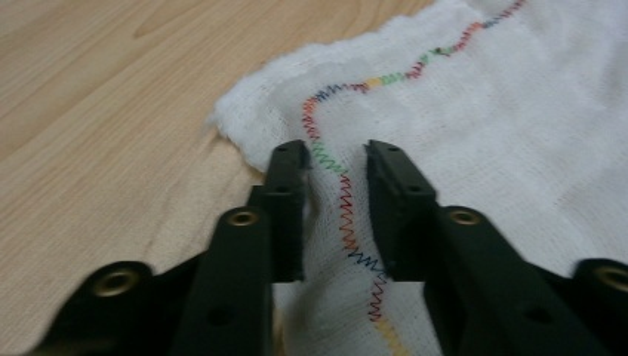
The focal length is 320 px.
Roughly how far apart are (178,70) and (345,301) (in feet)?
0.36

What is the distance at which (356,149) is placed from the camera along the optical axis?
10.6 cm

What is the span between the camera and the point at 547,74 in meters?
0.13

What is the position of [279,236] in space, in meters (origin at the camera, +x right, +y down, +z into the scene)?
(-0.008, 0.014, 0.078)

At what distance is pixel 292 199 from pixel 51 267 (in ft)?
0.27

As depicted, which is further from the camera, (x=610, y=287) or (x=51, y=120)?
(x=51, y=120)

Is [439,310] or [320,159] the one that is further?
[320,159]

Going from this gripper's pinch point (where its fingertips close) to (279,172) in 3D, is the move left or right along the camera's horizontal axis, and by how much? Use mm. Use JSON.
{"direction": "left", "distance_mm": 19}

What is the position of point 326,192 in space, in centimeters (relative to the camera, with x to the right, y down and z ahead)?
(0.4, 0.4, 9.9)

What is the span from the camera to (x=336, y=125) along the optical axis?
0.357 ft

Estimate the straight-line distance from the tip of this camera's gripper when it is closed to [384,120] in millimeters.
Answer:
27

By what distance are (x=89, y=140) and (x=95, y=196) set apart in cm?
2.3

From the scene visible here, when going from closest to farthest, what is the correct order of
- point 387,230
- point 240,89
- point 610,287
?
point 610,287
point 387,230
point 240,89

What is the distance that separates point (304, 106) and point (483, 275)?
0.251 feet

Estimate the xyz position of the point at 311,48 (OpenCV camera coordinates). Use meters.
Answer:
(-0.001, -0.054, 0.133)

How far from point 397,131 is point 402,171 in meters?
0.03

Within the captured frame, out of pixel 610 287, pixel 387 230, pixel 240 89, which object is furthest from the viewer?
pixel 240 89

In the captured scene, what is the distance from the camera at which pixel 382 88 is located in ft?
0.41

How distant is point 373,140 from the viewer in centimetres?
10.3

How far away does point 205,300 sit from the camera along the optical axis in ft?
0.17

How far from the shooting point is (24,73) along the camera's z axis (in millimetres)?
126

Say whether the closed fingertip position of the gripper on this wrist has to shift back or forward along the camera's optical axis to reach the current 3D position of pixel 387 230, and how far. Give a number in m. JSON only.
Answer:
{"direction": "back", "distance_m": 0.028}

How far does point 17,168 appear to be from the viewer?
11.0 cm

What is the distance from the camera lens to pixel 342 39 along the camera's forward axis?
0.462ft

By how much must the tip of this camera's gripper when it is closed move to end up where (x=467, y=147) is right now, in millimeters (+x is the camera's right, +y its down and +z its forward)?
(44, -13, 1)

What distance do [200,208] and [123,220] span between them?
0.03 meters
